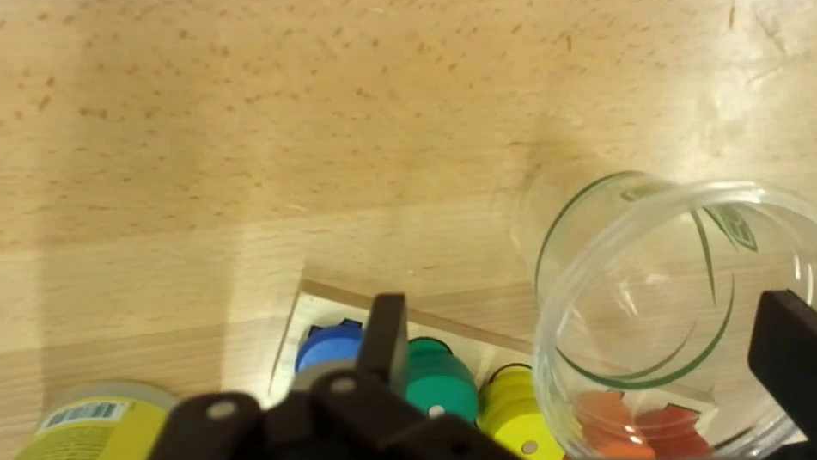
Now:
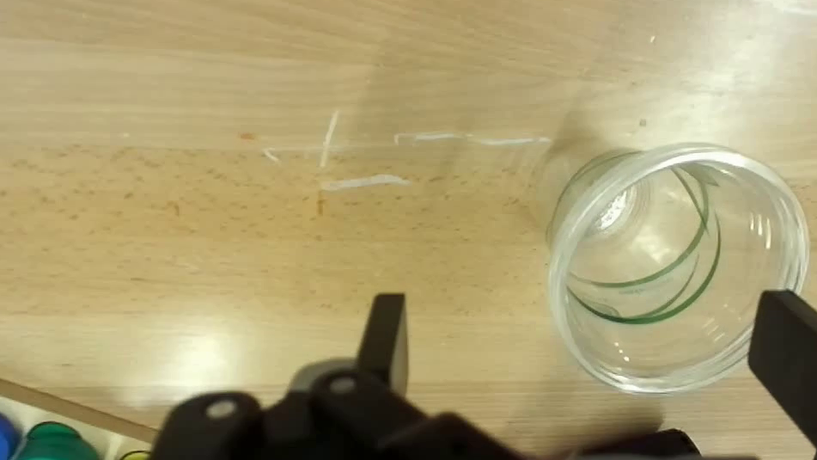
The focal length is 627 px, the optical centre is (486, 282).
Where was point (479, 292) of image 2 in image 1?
out of view
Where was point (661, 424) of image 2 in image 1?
out of view
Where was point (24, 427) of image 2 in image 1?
hidden
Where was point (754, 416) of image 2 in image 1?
out of view
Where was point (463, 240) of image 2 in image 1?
out of view
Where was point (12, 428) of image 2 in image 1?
hidden
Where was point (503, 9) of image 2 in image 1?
out of view
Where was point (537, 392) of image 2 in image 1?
out of view
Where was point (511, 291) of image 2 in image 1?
out of view
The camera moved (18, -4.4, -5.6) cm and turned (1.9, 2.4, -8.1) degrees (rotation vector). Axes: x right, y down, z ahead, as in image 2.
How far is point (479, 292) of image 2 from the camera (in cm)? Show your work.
Match in image 1: out of view, so can't triangulate
Depth: about 34.2 cm
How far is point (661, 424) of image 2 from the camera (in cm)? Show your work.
Match in image 1: out of view, so can't triangulate
Depth: about 40.2 cm
